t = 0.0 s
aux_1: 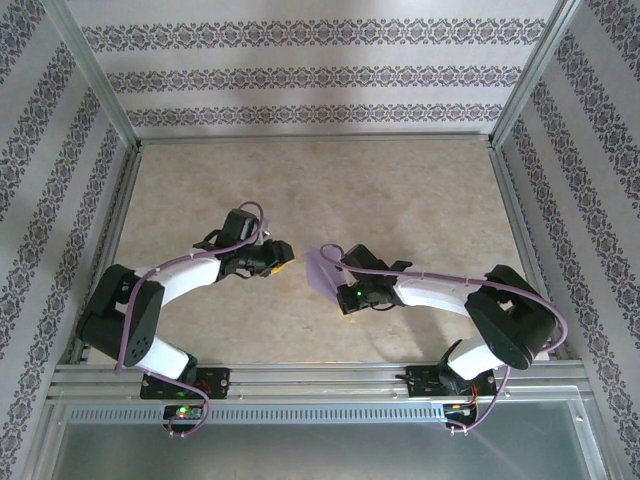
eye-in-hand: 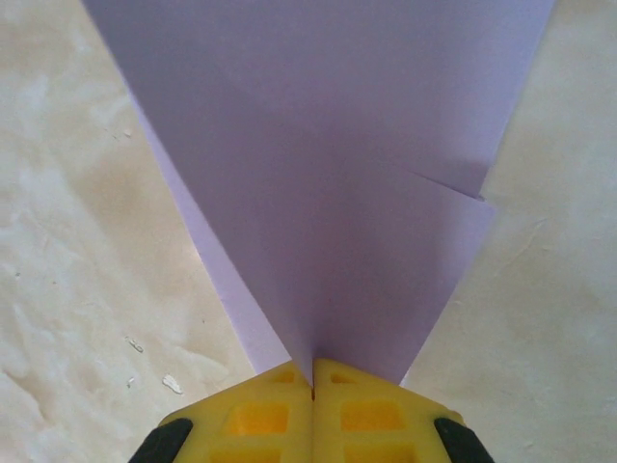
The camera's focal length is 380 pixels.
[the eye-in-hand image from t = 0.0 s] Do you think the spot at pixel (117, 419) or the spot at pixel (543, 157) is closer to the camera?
The spot at pixel (543, 157) is the nearer one.
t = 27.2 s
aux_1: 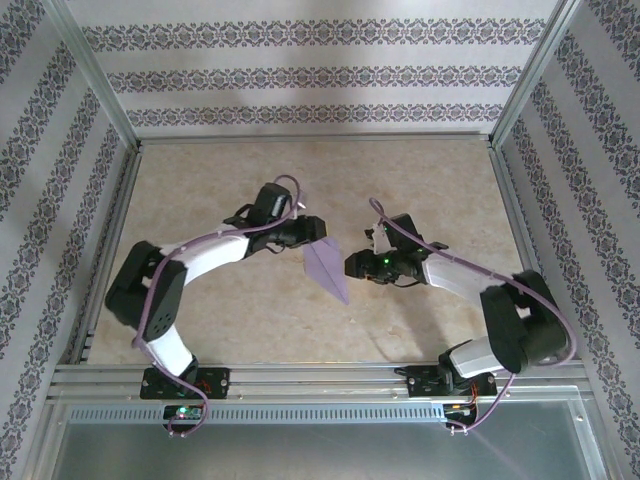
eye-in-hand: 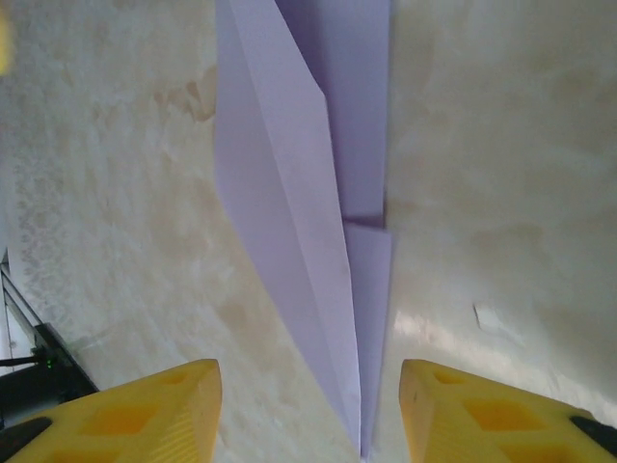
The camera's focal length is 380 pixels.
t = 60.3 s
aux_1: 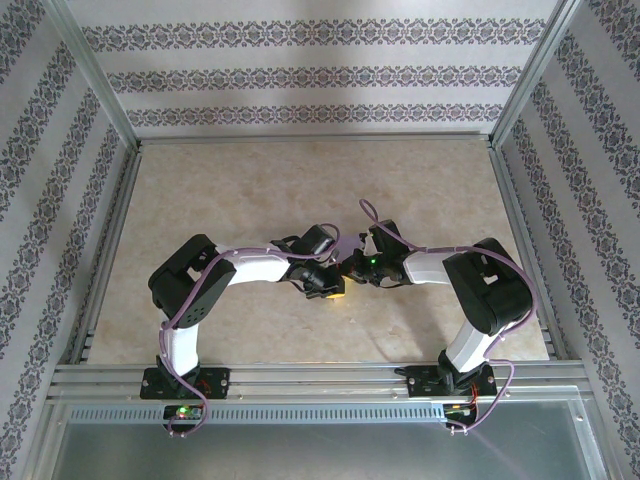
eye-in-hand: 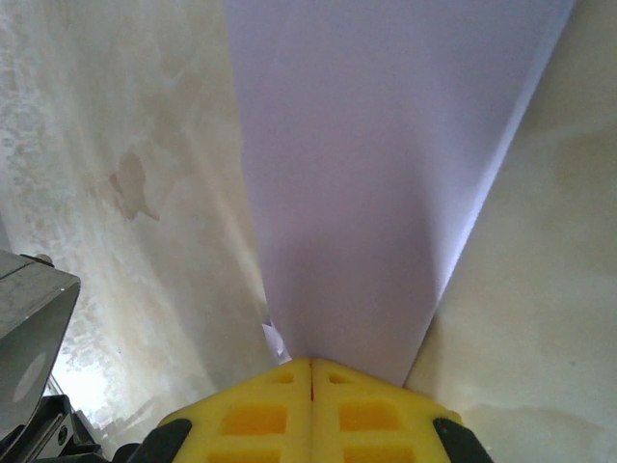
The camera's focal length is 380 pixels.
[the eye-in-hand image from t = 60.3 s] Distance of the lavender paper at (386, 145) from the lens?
65mm or so.
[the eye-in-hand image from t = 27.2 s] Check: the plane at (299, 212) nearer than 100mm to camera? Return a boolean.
False
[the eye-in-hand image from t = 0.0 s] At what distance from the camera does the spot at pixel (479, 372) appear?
Close to 83mm.
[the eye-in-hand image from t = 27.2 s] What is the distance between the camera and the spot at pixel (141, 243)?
Estimated at 263mm.
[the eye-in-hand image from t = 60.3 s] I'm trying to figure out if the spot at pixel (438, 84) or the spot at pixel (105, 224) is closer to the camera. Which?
The spot at pixel (438, 84).
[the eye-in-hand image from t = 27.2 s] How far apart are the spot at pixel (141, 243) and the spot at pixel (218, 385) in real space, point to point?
197mm or so.
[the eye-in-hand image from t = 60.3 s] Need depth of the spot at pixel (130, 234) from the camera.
It's roughly 167mm from the lens.
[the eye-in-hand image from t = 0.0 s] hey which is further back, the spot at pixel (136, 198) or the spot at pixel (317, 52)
Looks like the spot at pixel (136, 198).
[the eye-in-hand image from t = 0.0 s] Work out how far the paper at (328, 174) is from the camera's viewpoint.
About 90mm.
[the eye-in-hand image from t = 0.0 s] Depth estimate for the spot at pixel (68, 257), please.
The camera is 117mm from the spot at pixel (68, 257).
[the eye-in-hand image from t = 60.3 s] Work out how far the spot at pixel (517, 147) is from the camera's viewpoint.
51mm, roughly.
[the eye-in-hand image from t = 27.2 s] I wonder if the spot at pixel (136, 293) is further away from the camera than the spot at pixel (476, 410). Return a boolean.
True
